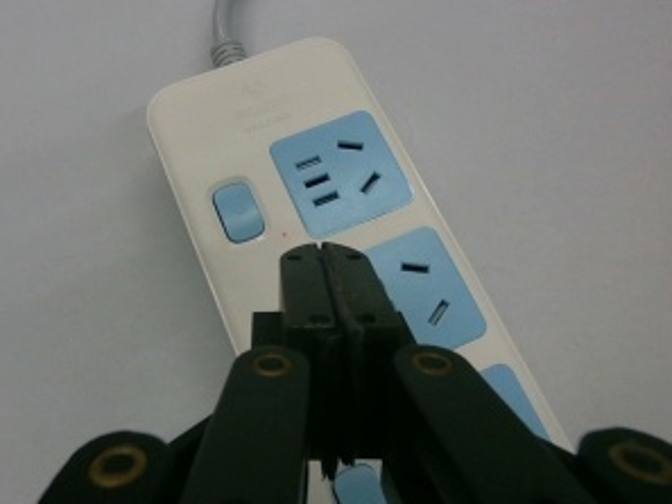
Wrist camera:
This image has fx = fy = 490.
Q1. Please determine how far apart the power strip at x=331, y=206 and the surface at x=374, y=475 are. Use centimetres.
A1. I'd say 7.3 cm.

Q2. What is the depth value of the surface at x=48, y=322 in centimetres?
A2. Roughly 15.3 cm from the viewpoint.

